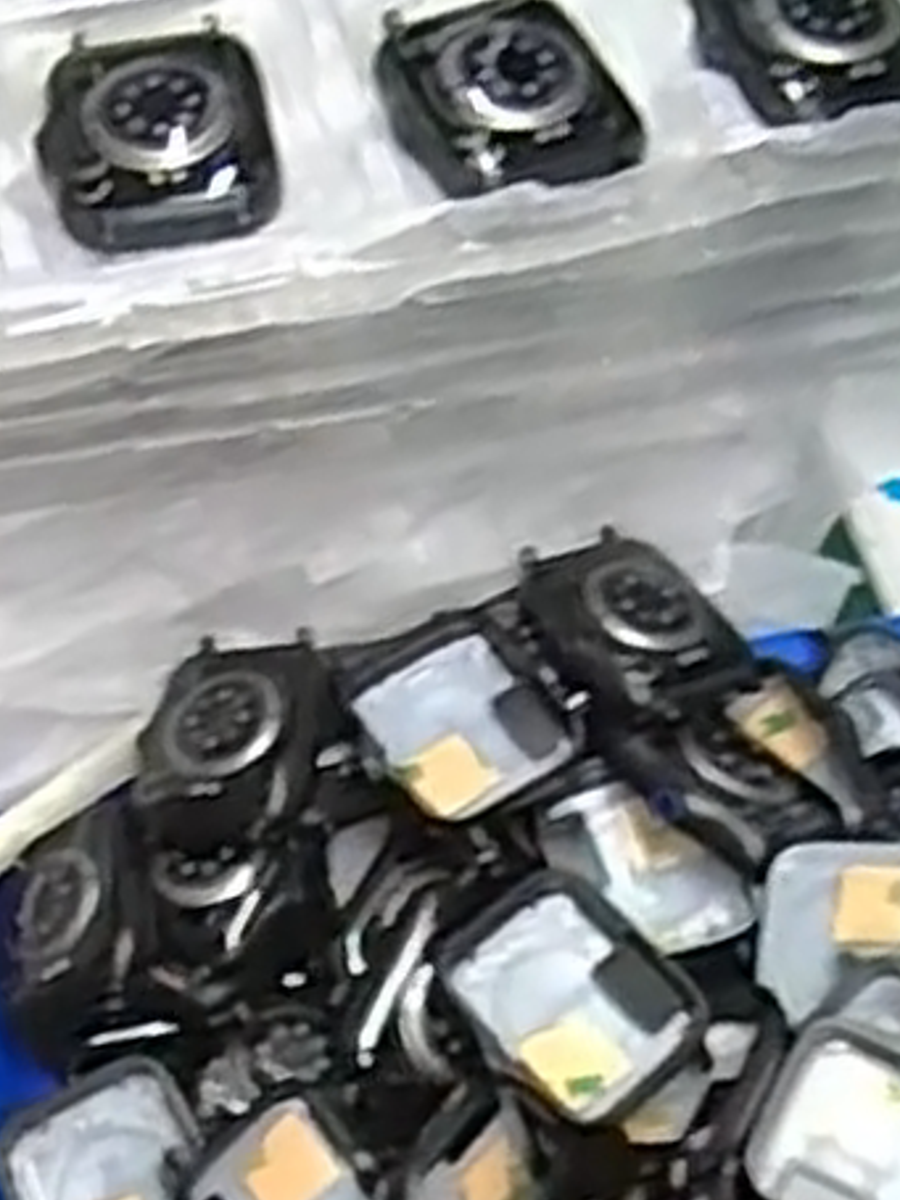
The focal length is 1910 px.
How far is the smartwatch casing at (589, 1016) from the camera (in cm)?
34.8
